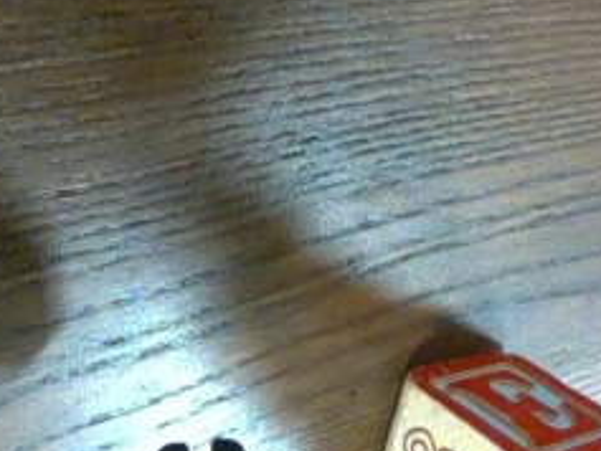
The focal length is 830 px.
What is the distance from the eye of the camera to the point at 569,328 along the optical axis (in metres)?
0.175

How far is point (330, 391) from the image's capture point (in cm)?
13.8

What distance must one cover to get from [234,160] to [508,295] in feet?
0.233

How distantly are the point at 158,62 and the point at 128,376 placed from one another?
43 millimetres

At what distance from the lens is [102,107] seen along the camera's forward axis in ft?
0.309

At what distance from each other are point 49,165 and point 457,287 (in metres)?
0.080

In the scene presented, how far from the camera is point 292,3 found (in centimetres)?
10.5

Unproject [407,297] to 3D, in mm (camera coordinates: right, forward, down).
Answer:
(17, 140, 12)

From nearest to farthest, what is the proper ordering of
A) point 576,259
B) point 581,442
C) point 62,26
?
point 62,26 → point 581,442 → point 576,259

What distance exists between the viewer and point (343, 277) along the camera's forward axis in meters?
0.130

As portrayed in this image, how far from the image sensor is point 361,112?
0.119 meters

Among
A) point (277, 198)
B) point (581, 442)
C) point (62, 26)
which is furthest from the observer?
point (581, 442)

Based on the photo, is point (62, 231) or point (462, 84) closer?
point (62, 231)

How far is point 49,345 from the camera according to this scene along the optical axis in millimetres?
102

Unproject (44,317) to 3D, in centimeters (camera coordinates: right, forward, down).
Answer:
(-3.2, 10.0, 1.1)

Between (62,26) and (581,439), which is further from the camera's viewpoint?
(581,439)

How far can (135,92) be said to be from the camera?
0.096m

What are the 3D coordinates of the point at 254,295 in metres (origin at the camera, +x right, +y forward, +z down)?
(-0.007, 0.120, 0.010)

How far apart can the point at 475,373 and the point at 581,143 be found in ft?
0.149

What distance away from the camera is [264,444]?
0.133 metres

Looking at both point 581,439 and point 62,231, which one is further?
point 581,439

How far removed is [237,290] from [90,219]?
1.05 inches
